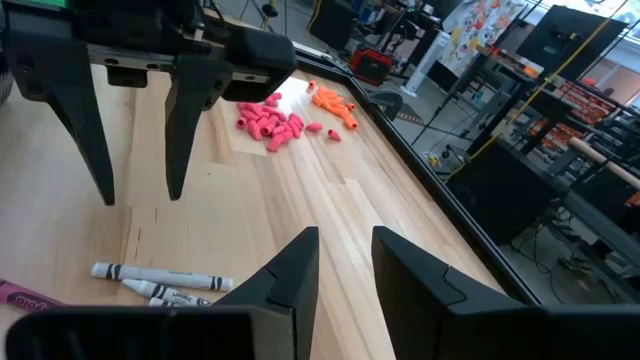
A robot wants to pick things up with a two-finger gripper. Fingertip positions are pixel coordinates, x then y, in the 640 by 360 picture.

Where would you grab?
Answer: [[146, 325], [174, 258]]

